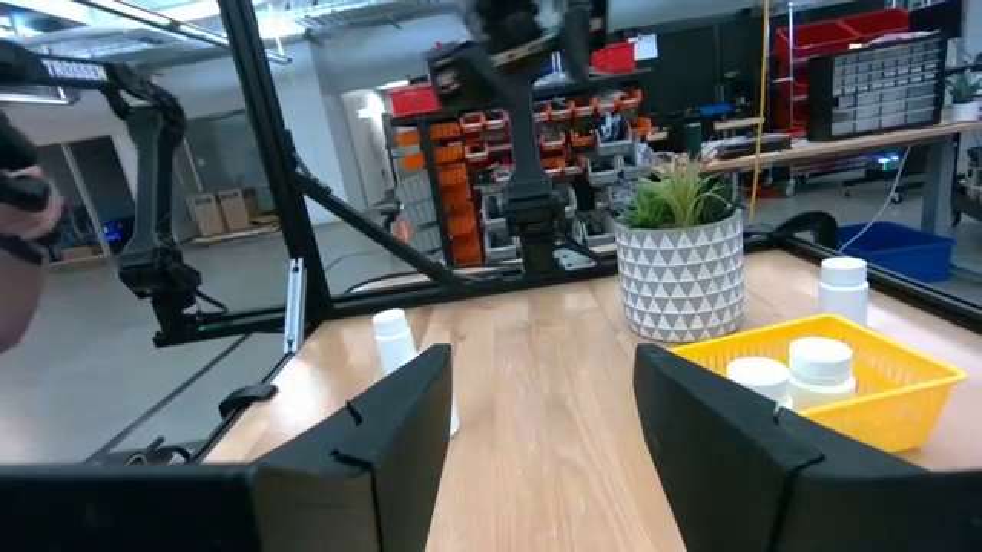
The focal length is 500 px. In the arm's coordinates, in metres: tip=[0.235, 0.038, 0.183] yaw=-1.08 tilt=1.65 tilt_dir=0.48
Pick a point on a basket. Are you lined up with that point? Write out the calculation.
Basket: pixel (909, 408)
Going straight down, the gripper lands: below the picture
Gap right in the picture ≈ 0.225 m
Gap up in the picture ≈ 0.178 m
Picture right, in the arm's axes = (cos(yaw), sin(yaw)) = (cos(-1.08), sin(-1.08)) = (0.471, -0.882)
Picture up, in the arm's axes = (-sin(yaw), cos(yaw)) = (0.882, 0.471)
Move = gap right × picture right + gap up × picture up = 0.225 × (0.471, -0.882) + 0.178 × (0.882, 0.471) = (0.263, -0.115) m
New position = tip + move = (0.235, 0.038) + (0.263, -0.115) = (0.498, -0.077) m
Distance to move = √(0.263² + (-0.115)²) = 0.287 m
Lined up (within 0.02 m)? 0.287 ≥ 0.02, so no
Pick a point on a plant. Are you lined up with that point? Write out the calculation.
Plant: pixel (680, 200)
Going straight down, the gripper lands: below the picture
Gap right in the picture ≈ 0.169 m
Gap up in the picture ≈ 0.405 m
Picture right, in the arm's axes = (cos(yaw), sin(yaw)) = (cos(-1.08), sin(-1.08)) = (0.471, -0.882)
Picture up, in the arm's axes = (-sin(yaw), cos(yaw)) = (0.882, 0.471)
Move = gap right × picture right + gap up × picture up = 0.169 × (0.471, -0.882) + 0.405 × (0.882, 0.471) = (0.437, 0.042) m
New position = tip + move = (0.235, 0.038) + (0.437, 0.042) = (0.672, 0.080) m
Distance to move = √(0.437² + 0.042²) = 0.439 m
Lined up (within 0.02 m)? 0.439 ≥ 0.02, so no
